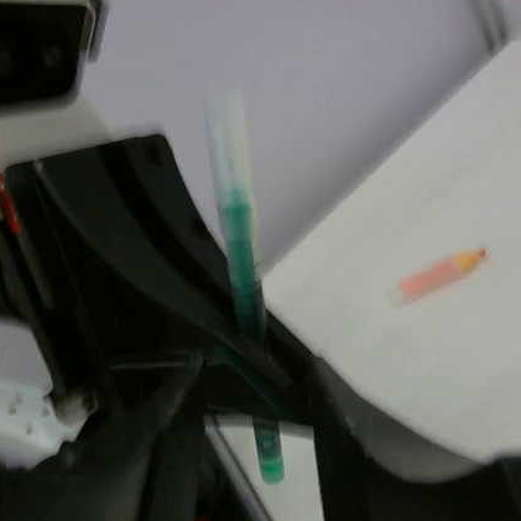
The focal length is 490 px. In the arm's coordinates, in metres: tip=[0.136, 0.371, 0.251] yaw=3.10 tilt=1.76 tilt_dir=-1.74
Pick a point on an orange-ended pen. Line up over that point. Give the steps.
Orange-ended pen: at (459, 265)
Spot straight below the gripper: (259, 370)
Error right in the picture ~ 0.079 m
Error up in the picture ~ 0.288 m
Picture right, in the arm's axes = (cos(yaw), sin(yaw)) = (cos(3.10), sin(3.10)) = (-0.999, 0.042)
Picture up, in the arm's axes = (-sin(yaw), cos(yaw)) = (-0.042, -0.999)
Move = error right * picture right + error up * picture up = 0.079 * (-0.999, 0.042) + 0.288 * (-0.042, -0.999) = (-0.091, -0.284) m
New position = tip + move = (0.136, 0.371) + (-0.091, -0.284) = (0.045, 0.087) m
Distance to move = sqrt((-0.091)**2 + (-0.284)**2) = 0.298 m
Lined up to begin with (within 0.02 m)? 0.298 >= 0.02, so no
